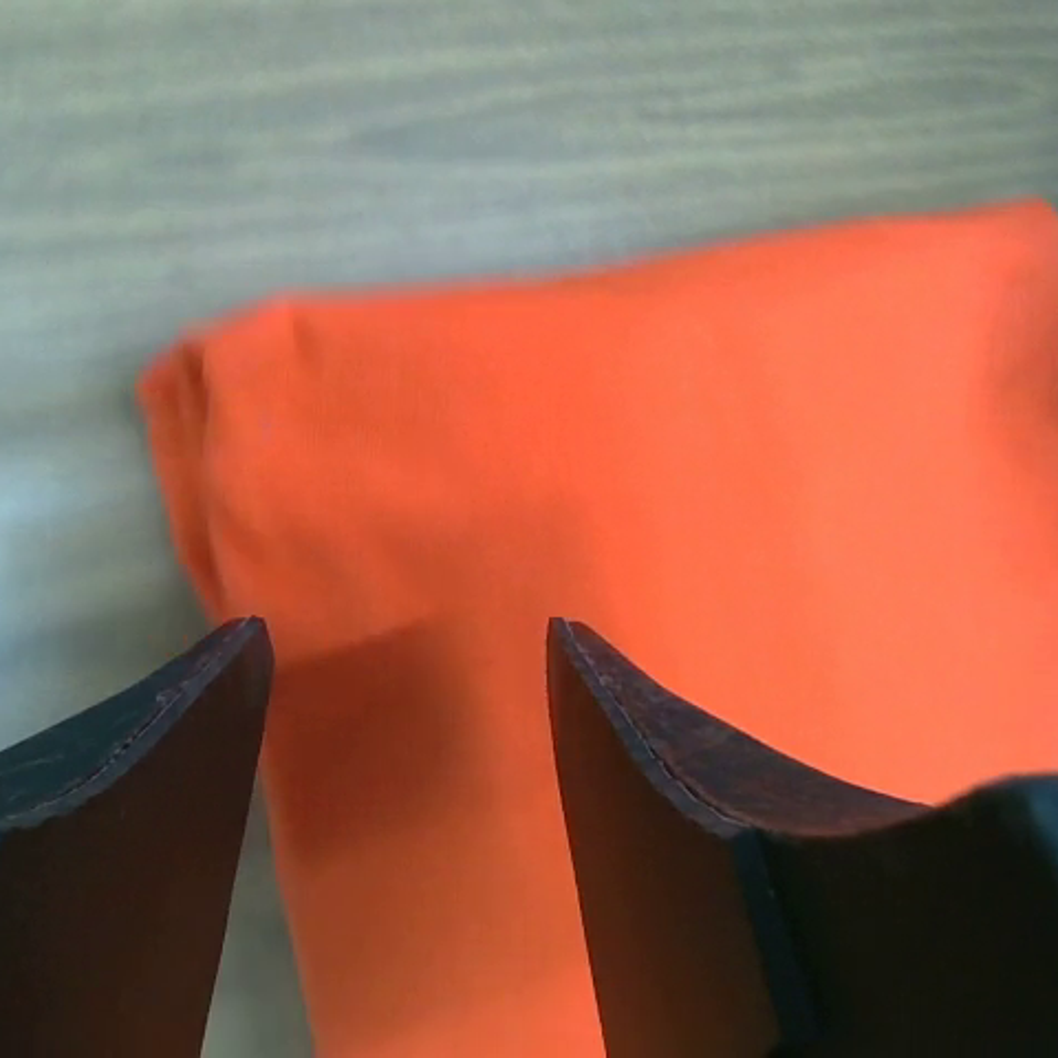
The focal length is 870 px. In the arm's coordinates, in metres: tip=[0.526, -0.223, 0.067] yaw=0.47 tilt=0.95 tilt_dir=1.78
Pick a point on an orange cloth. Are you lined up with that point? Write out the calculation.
Orange cloth: at (779, 457)
Where the gripper would land if it went straight down: (374, 625)
Offset right in the image ≈ 0.096 m
Offset up in the image ≈ 0.035 m
Image right, in the arm's axes = (cos(yaw), sin(yaw)) = (cos(0.47), sin(0.47)) = (0.892, 0.453)
Image up, in the arm's axes = (-sin(yaw), cos(yaw)) = (-0.453, 0.892)
Move = offset right · image right + offset up · image up = 0.096 · (0.892, 0.453) + 0.035 · (-0.453, 0.892) = (0.070, 0.075) m
New position = tip + move = (0.526, -0.223) + (0.070, 0.075) = (0.596, -0.148) m
Distance to move = √(0.070² + 0.075²) = 0.103 m
Lined up (within 0.02 m)? 0.103 ≥ 0.02, so no
